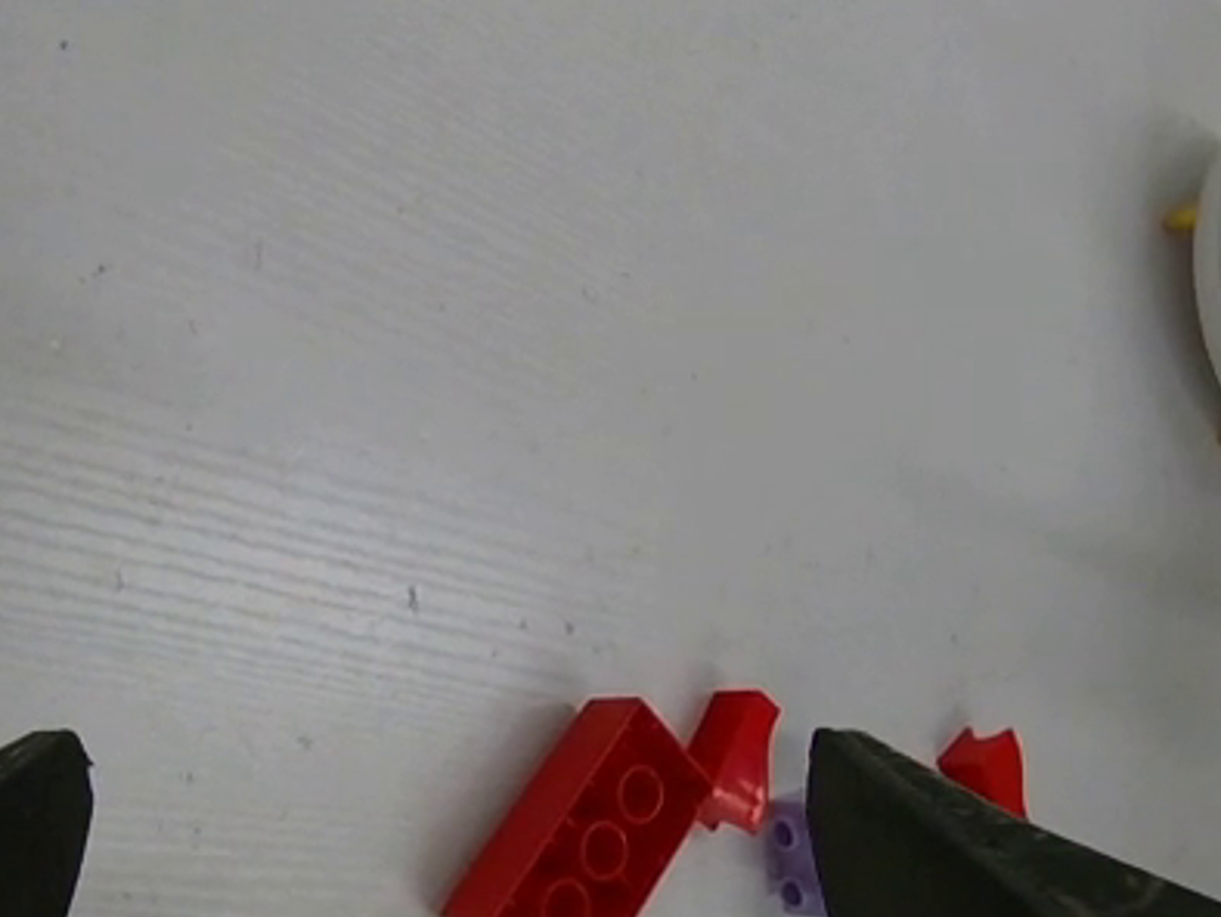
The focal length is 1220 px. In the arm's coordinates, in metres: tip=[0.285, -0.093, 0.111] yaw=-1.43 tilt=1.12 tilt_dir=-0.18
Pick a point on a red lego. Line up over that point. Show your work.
Red lego: pixel (550, 899)
Where the gripper would land: (168, 771)
Offset right in the picture ~ 0.080 m
Offset up in the picture ~ -0.027 m
Picture right, in the arm's axes = (cos(yaw), sin(yaw)) = (cos(-1.43), sin(-1.43)) = (0.140, -0.990)
Picture up, in the arm's axes = (-sin(yaw), cos(yaw)) = (0.990, 0.140)
Move = offset right * picture right + offset up * picture up = 0.080 * (0.140, -0.990) + (-0.027) * (0.990, 0.140) = (-0.016, -0.083) m
Goal = tip + move = (0.285, -0.093) + (-0.016, -0.083) = (0.269, -0.176) m
Distance to move = sqrt((-0.016)**2 + (-0.083)**2) = 0.085 m
Lined up already (within 0.02 m)? 0.085 >= 0.02, so no
